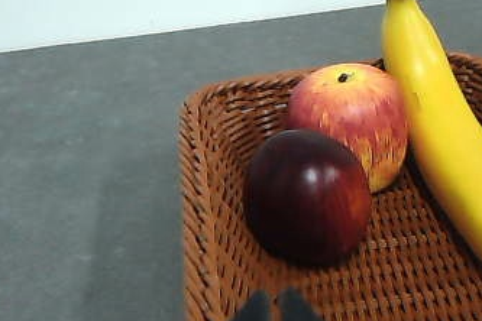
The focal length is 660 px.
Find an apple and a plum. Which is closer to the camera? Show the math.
Apple: at (349, 120), depth ≈ 34.8 cm
Plum: at (307, 198), depth ≈ 30.3 cm
Compare the depths: 30.3 < 34.8
Answer: plum
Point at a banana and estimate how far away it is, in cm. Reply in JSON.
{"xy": [459, 140], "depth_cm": 34.2}
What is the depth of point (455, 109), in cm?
36.0
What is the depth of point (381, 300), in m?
0.31
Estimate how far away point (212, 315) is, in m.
0.23
